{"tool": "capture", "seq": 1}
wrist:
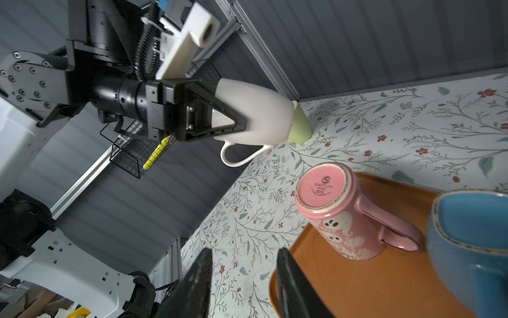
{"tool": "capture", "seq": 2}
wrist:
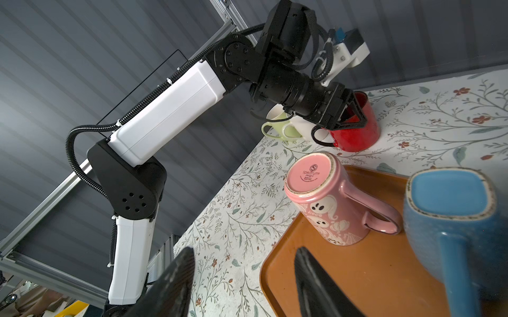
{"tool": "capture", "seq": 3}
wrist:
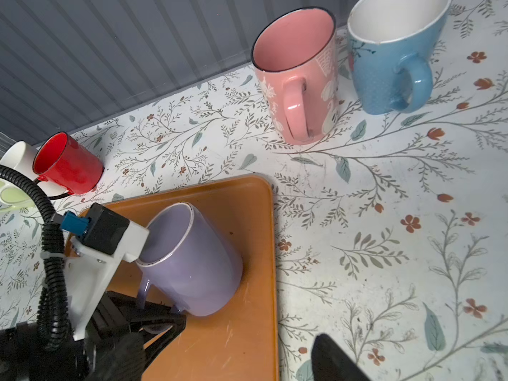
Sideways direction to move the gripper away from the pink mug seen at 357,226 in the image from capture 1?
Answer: left
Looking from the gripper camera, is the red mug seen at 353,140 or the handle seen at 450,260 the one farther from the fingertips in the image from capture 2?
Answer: the red mug
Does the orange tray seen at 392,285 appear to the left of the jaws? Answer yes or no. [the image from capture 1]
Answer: no
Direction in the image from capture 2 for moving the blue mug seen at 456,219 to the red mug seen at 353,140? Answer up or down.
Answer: up
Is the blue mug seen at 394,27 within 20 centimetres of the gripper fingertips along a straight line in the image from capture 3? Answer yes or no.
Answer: no
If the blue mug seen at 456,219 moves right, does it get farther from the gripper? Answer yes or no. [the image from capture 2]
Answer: yes
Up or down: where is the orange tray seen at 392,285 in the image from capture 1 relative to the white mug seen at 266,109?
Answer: down
